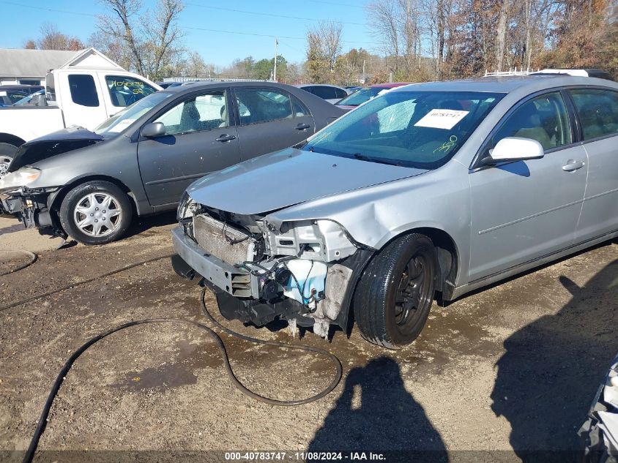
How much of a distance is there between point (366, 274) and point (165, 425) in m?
1.40

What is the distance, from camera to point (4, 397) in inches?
119

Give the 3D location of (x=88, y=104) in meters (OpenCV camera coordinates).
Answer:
(-3.95, -2.28, 9.09)

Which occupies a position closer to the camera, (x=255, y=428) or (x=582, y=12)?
(x=255, y=428)

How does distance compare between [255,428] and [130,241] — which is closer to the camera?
[255,428]

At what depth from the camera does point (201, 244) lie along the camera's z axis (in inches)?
144

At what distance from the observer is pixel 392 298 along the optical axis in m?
3.10

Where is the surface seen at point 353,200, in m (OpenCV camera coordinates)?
(0.26, -0.19, 3.03)

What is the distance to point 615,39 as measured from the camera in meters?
24.8

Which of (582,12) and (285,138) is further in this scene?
(582,12)

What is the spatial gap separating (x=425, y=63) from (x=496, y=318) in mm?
29512

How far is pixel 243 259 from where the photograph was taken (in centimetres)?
319

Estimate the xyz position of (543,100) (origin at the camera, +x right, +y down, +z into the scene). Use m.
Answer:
(1.82, -1.02, 3.94)

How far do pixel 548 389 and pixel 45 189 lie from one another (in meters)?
5.00

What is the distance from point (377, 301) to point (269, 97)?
169 inches

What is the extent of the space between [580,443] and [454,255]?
5.33ft

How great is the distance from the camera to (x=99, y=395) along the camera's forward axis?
3009 millimetres

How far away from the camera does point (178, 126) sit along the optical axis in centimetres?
601

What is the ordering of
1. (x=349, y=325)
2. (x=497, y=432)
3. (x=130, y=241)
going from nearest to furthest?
1. (x=497, y=432)
2. (x=349, y=325)
3. (x=130, y=241)

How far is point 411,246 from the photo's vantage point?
3.14 m

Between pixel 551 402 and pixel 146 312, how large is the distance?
2.92 m

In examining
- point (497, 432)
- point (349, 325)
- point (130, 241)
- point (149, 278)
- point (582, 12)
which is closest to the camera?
point (497, 432)

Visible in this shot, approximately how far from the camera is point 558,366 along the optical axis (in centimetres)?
318
